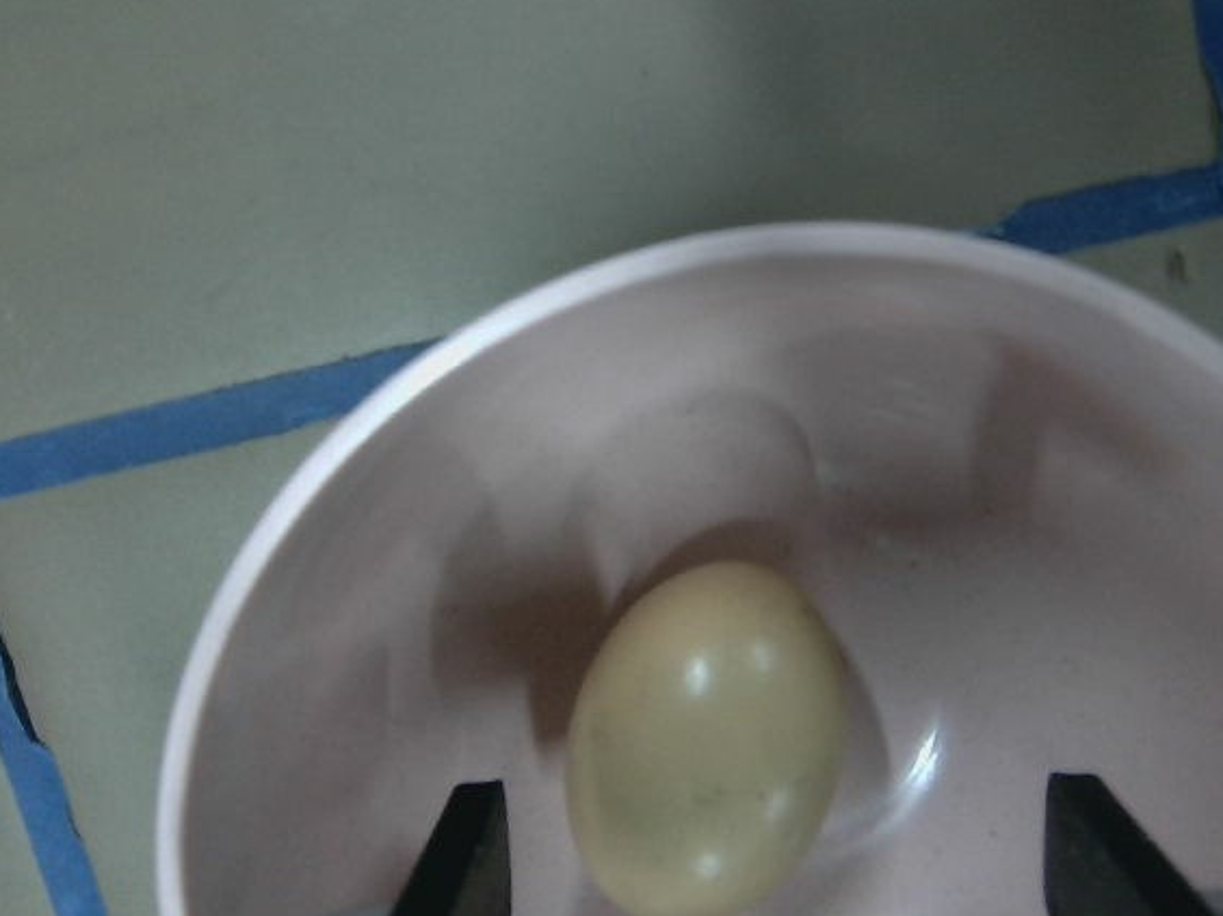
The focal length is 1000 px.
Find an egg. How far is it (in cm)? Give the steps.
Pixel: (708, 722)
Endpoints: (568, 744), (843, 744)
Size in the image = 843 - 568 = 275 px
True size ~ 4.3 cm
Distance = focal length * true size / size in the image = 1000 * 4.3 / 275 = 15.6 cm
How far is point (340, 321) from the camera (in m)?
0.173
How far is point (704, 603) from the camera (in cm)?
15.4
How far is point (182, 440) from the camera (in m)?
0.176
